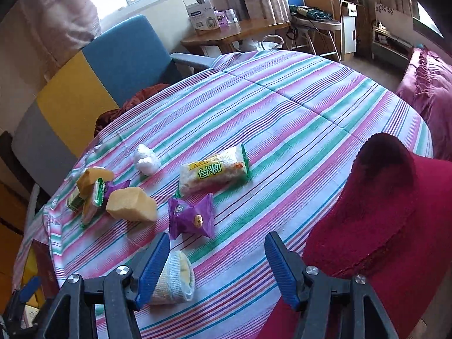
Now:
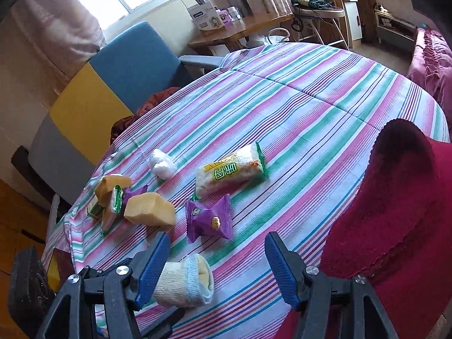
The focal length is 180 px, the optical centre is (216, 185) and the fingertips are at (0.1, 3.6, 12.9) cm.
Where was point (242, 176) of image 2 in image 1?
[225, 176]
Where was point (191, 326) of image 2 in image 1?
[171, 324]
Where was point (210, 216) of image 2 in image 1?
[193, 214]
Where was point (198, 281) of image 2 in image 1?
[180, 277]
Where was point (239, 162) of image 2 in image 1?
[224, 163]
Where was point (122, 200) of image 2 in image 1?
[103, 193]
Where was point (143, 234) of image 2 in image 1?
[123, 229]
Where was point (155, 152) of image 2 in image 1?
[140, 147]
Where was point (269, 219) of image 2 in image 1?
[250, 219]
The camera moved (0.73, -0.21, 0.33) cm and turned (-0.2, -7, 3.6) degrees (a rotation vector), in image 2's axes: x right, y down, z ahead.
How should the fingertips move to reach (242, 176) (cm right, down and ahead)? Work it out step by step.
Match in image 1: (225, 176)
Lens distortion: small
Corrected for the turn = (225, 176) rotated by (0.2, 7, -3.6) degrees = (247, 174)
Shift in x = 247 − 242 = 5 px, too small to triangulate
Estimated depth ≈ 22.6 cm
Right of the camera = (x − centre x) × depth / focal length = (242 − 216) × 22.6 / 180 = 3.3 cm
Down from the camera = (y − centre y) × depth / focal length = (176 − 185) × 22.6 / 180 = -1.1 cm
Offset = (right, down, depth) − fingertips = (3.3, -1.1, 22.6) − (0.1, 3.6, 12.9) = (3.2, -4.7, 9.7) cm
Between the fingers? no
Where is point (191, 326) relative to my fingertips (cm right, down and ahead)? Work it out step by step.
Match in image 1: (171, 324)
Lens distortion: too large to triangulate
Estimated depth ≈ 16.2 cm
Right of the camera ≈ -3.0 cm
Down from the camera ≈ 16.6 cm
Offset = (right, down, depth) − fingertips = (-3.0, 16.6, 16.2) − (0.1, 3.6, 12.9) = (-3.1, 13.0, 3.3) cm
Between the fingers? no
